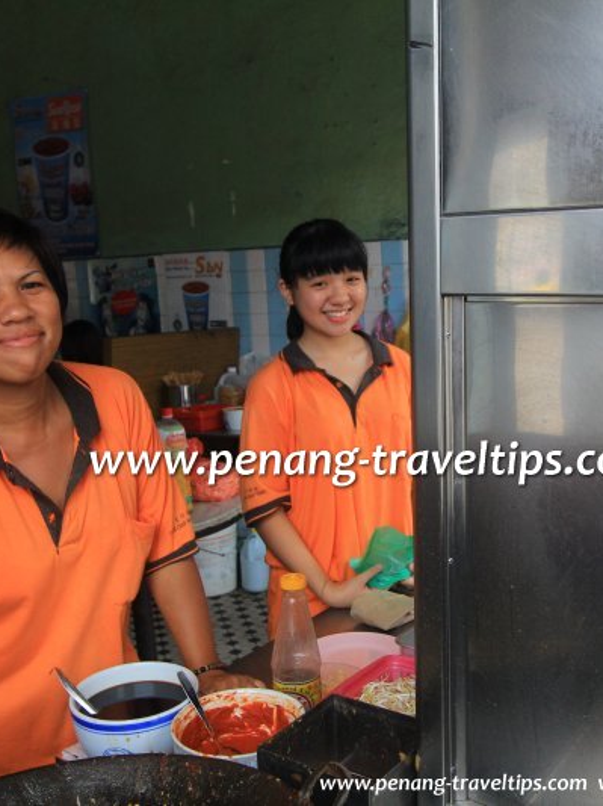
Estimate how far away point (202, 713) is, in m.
1.310
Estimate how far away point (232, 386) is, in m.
5.211
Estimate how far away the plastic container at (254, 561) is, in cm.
481.6
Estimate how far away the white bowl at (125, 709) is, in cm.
124.3
